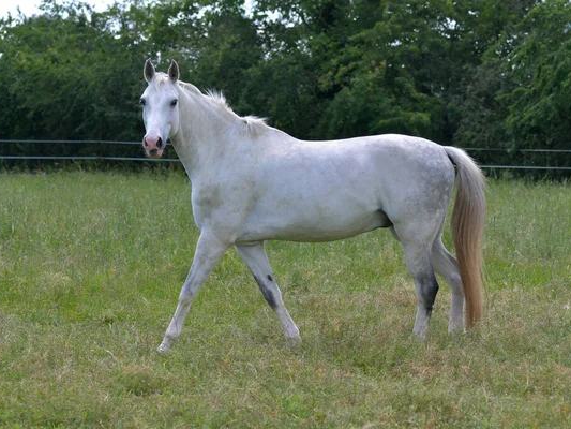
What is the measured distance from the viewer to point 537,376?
8980 mm

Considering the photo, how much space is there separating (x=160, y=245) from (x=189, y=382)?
26.9 ft

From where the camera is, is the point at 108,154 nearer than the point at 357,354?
No

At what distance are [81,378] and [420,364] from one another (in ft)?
6.51

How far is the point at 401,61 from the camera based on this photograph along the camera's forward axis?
1689 inches

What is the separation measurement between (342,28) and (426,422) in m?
37.0

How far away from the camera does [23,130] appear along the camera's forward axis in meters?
46.8

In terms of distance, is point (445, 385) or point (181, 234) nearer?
point (445, 385)

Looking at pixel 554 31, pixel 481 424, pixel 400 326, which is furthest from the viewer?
pixel 554 31

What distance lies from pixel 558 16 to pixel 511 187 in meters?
11.6

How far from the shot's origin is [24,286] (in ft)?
45.7

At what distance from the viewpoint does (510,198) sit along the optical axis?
24.7 metres

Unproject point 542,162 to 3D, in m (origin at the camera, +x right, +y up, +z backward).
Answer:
(6.05, 1.22, -38.83)

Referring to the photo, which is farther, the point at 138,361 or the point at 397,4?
the point at 397,4

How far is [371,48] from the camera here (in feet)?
137

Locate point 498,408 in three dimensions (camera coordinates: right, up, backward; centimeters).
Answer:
(104, -94, -802)

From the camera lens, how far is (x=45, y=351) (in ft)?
32.7

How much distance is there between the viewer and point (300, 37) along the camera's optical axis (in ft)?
145

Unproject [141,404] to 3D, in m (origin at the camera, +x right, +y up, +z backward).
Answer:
(-0.71, -0.94, -8.17)

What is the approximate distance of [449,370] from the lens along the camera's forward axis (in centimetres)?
925

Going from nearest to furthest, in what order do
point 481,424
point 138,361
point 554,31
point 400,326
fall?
point 481,424 → point 138,361 → point 400,326 → point 554,31

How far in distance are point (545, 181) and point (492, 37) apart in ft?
43.6

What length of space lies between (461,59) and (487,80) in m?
3.37
